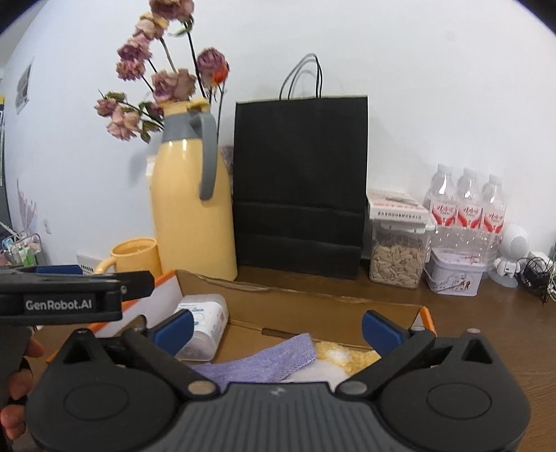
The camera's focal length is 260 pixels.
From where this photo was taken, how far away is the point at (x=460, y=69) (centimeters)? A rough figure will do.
34 centimeters
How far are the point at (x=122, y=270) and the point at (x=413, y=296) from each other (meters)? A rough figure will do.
0.51 meters
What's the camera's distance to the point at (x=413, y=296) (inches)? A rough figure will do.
16 inches
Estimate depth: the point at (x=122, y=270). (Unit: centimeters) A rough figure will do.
39 centimeters
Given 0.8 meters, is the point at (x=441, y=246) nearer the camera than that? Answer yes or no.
Yes
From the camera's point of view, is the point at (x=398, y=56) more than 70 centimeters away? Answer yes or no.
No
